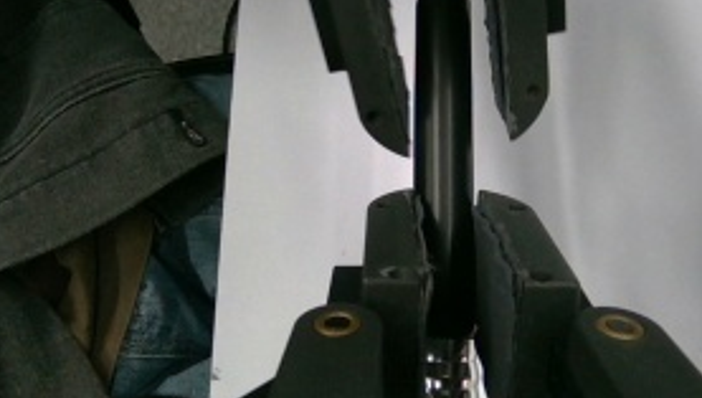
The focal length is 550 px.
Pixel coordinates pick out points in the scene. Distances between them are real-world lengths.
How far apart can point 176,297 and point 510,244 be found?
0.262m

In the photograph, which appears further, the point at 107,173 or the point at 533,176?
the point at 107,173

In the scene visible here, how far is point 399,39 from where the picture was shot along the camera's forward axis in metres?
0.219

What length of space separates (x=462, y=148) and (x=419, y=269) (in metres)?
0.029

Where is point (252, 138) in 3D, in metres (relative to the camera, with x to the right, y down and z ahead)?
(-0.038, -0.024, 0.217)

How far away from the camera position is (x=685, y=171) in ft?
0.582

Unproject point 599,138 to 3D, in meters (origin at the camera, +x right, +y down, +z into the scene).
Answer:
(0.087, -0.021, 0.188)

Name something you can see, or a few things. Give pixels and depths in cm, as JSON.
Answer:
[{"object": "black pen-like rod", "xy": [442, 145], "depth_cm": 9.2}]

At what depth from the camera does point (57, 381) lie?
0.866 ft

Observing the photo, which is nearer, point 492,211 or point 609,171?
point 492,211

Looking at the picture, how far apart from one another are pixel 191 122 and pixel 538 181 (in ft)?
0.633

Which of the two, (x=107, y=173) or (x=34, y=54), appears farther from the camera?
(x=34, y=54)

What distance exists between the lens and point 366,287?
69 millimetres

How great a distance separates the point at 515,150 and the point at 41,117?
0.240m

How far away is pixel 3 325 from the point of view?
0.258 m

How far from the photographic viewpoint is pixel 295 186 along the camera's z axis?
0.675 feet

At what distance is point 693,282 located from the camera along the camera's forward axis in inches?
6.50

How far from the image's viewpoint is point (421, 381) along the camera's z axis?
7.3 cm
